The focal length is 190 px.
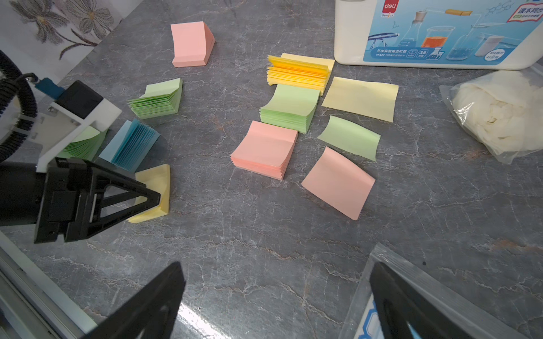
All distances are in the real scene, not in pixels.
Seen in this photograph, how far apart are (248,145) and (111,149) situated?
0.256 m

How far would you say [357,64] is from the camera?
327 mm

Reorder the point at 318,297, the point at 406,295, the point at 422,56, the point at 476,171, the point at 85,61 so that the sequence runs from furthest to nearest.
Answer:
the point at 85,61 → the point at 422,56 → the point at 476,171 → the point at 318,297 → the point at 406,295

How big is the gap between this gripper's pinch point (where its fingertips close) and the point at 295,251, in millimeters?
149

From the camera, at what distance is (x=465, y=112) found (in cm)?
24.8

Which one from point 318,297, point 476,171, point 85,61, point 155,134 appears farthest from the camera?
point 85,61

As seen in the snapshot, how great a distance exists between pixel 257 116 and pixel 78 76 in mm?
537

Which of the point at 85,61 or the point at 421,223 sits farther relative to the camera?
the point at 85,61

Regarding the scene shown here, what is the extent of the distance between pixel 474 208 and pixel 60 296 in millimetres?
541

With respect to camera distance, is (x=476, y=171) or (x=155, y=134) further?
(x=155, y=134)

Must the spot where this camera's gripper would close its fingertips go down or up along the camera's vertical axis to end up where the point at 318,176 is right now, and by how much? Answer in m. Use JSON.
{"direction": "up", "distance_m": 0.036}

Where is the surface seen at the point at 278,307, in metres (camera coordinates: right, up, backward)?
(0.002, -0.149, -0.213)

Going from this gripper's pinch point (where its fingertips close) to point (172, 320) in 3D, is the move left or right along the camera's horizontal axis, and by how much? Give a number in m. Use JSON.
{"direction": "left", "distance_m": 0.049}

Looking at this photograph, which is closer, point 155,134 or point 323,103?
point 323,103

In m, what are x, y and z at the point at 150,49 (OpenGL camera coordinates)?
(-0.327, 0.277, -0.493)

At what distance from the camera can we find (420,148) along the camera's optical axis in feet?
0.850

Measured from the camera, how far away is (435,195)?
0.231 metres

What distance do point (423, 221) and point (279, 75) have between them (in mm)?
288

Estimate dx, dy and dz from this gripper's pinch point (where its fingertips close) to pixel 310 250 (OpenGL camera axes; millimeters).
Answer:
(41, -46, -136)

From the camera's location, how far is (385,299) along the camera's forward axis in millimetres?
88

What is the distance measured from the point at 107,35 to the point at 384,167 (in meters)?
0.816

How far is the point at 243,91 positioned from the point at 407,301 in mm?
363

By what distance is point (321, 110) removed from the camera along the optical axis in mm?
316

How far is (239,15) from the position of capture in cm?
48.3

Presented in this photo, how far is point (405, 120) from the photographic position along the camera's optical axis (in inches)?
11.01

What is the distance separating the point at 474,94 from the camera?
0.247 m

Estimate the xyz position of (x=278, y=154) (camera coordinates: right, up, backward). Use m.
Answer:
(0.003, 0.014, -0.277)
